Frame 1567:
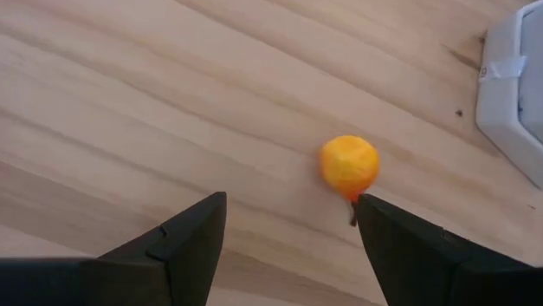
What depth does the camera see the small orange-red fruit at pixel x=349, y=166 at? 14.2 cm
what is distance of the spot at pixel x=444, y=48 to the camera 18.3 cm
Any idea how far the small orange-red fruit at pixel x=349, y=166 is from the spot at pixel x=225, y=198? 6.8 cm
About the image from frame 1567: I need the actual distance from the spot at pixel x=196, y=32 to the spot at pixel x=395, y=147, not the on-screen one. 13.7 cm
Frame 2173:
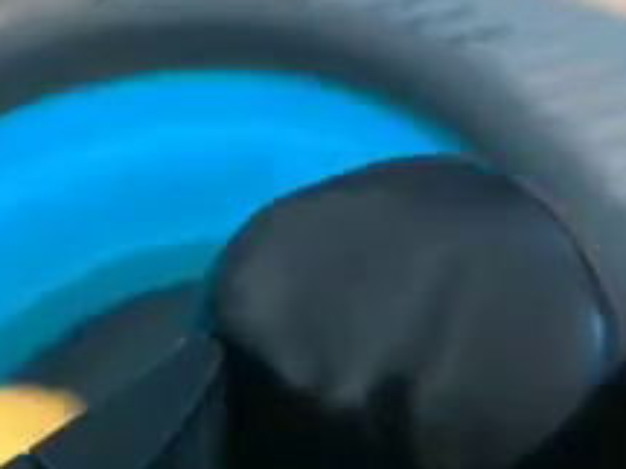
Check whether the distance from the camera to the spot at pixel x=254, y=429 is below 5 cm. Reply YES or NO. NO
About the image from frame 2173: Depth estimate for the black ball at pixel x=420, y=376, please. 9.8 cm
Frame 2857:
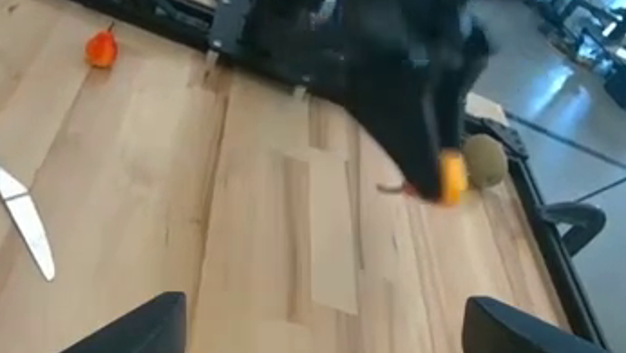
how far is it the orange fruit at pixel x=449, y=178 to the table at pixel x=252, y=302 19.0 cm
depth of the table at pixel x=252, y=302 44.3 cm
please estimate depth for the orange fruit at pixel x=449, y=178 33.6 cm
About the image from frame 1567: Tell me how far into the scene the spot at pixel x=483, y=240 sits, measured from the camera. 17.4 cm
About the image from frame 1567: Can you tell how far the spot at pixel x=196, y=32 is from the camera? 16.2 cm
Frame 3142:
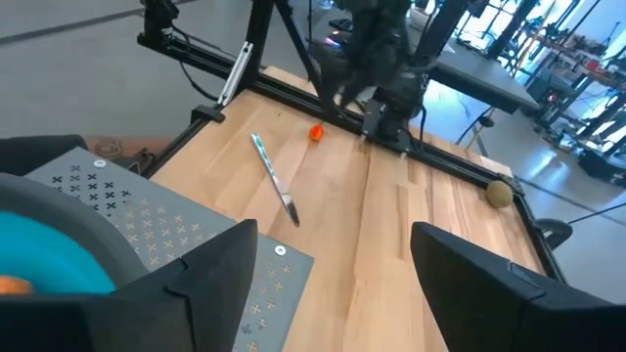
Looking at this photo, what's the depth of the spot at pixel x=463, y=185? 76.6 cm
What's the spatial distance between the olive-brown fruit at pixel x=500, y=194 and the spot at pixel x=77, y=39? 285.4 cm
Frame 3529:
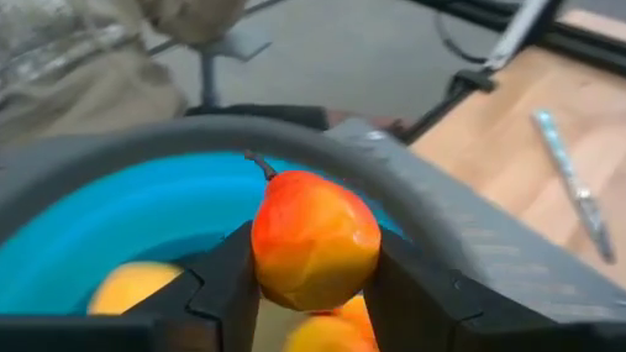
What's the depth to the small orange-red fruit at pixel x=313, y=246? 8.4 cm
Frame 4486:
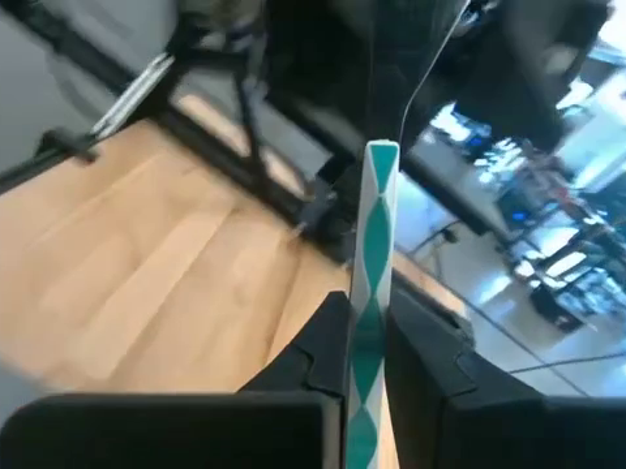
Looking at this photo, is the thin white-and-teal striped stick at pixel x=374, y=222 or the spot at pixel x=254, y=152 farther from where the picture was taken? the spot at pixel x=254, y=152
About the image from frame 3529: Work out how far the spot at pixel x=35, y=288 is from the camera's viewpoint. 16.2 cm
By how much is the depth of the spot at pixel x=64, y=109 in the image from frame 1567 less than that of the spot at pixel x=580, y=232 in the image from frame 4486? 415.6 cm
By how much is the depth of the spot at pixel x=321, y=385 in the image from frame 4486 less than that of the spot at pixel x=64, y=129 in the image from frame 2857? 42.4 cm
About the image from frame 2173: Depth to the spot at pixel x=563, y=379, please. 9.8 cm
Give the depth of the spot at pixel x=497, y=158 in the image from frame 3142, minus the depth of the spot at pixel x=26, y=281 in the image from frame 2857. 274.4 cm
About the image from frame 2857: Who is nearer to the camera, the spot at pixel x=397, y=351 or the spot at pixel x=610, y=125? the spot at pixel x=397, y=351
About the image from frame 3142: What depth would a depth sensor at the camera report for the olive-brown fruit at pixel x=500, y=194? 73.1 cm
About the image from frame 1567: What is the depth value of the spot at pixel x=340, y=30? 17.5 cm
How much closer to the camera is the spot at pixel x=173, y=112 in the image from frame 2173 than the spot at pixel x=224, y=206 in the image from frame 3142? 27.8 cm
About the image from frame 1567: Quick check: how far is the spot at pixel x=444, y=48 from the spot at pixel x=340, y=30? 7.2 cm
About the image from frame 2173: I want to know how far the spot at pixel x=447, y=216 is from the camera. 10.8 cm
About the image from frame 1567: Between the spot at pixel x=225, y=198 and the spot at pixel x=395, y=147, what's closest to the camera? the spot at pixel x=225, y=198
